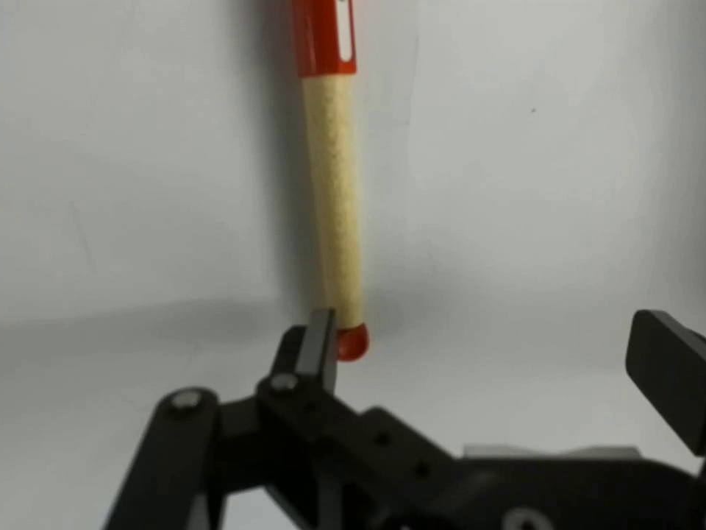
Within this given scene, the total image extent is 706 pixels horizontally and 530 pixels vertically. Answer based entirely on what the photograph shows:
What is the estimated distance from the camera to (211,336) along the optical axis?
0.163 m

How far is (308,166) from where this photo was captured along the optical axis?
160 millimetres

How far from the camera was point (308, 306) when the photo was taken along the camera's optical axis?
169mm

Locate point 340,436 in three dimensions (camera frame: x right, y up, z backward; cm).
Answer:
(-0.2, -2.9, -9.1)

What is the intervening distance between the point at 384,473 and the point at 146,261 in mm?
101

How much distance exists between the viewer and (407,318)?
0.179 meters

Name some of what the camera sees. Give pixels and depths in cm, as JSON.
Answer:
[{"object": "pen", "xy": [333, 176], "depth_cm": 15.3}]

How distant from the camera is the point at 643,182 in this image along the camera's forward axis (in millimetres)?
192

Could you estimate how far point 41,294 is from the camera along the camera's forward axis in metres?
0.150

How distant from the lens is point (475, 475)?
8.2 centimetres

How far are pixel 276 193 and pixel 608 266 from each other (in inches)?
4.90

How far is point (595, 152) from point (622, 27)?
0.042 metres

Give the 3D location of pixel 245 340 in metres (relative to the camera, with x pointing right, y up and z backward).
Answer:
(-0.032, -0.023, -0.166)

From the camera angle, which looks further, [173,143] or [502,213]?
[502,213]

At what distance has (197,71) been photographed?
0.148 m

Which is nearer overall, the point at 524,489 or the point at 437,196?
the point at 524,489

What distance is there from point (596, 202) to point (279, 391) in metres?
0.137

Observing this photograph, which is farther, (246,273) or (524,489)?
(246,273)
